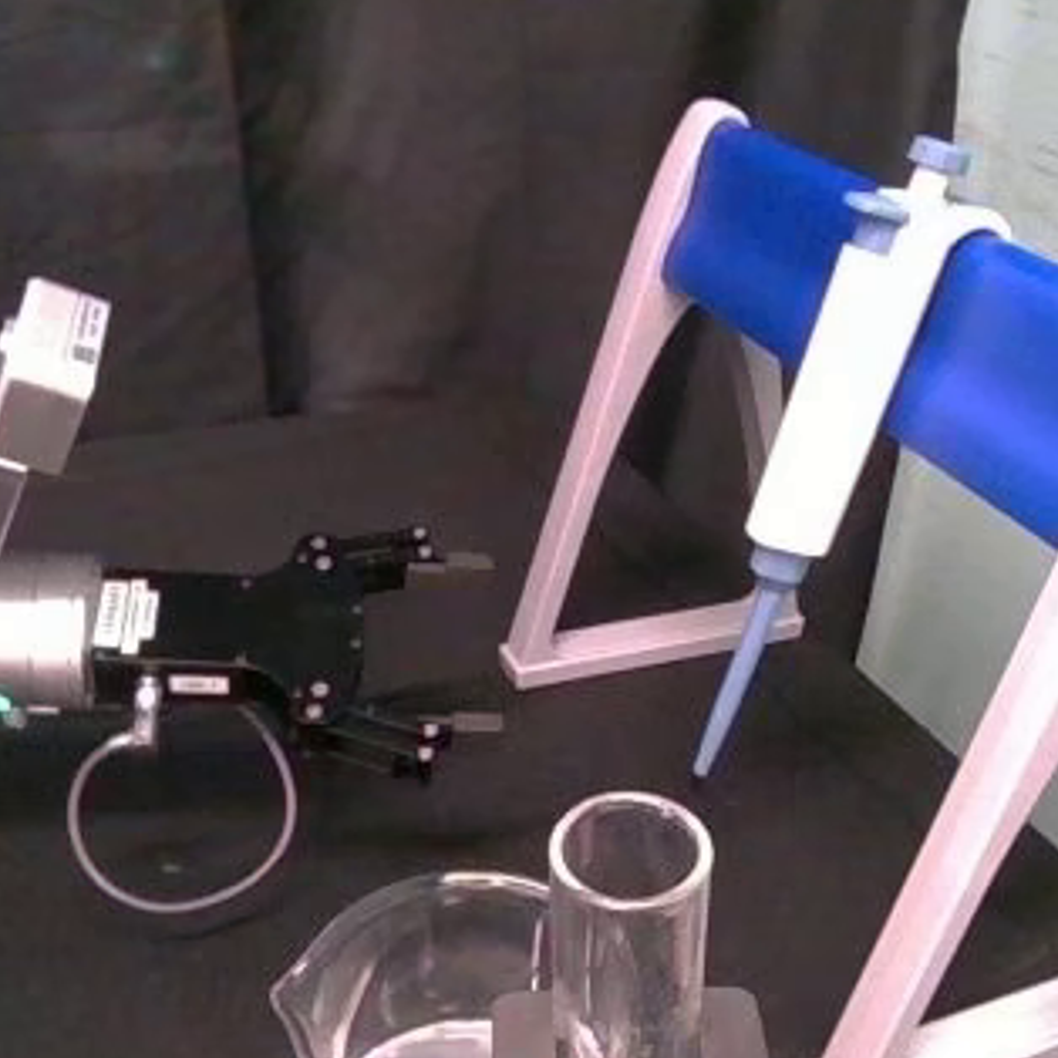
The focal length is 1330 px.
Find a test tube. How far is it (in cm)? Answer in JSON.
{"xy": [628, 850], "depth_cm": 14.3}
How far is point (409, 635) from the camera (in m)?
0.700
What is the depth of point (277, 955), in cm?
50.5
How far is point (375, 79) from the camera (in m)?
0.826
